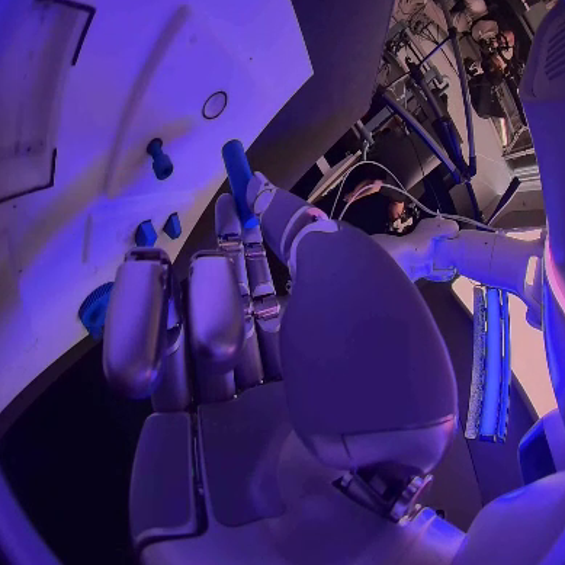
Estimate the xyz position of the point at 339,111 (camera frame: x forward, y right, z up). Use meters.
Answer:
(0.320, 0.111, 0.276)

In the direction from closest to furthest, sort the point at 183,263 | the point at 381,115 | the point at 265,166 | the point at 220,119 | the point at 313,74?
the point at 220,119 → the point at 313,74 → the point at 265,166 → the point at 183,263 → the point at 381,115

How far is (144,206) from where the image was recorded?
5.69 inches

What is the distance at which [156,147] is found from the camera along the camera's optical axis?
103mm

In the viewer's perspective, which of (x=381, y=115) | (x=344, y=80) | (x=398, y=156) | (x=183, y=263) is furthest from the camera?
(x=398, y=156)

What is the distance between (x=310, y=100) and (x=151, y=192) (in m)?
0.221

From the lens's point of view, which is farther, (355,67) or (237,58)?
(355,67)

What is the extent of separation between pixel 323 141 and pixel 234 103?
361 millimetres

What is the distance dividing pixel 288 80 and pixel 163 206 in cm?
16.2

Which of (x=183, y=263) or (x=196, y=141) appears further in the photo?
(x=183, y=263)

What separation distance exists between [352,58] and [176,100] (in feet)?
0.783

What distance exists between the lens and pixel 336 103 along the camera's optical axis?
28.4 centimetres

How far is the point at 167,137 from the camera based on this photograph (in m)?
0.108

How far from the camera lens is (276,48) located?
0.109 meters

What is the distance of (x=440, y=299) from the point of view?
1.855m

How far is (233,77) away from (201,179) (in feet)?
0.331

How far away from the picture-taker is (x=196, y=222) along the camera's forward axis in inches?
11.41

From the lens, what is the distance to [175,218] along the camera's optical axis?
194 millimetres

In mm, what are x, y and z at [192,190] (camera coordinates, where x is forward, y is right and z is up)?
(194, -101, 79)

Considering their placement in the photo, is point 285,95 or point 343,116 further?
point 343,116

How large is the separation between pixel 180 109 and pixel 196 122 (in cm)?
2.1

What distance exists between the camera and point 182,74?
7.8 cm

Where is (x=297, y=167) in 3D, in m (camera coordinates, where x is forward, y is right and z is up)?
(0.459, 0.035, 0.233)
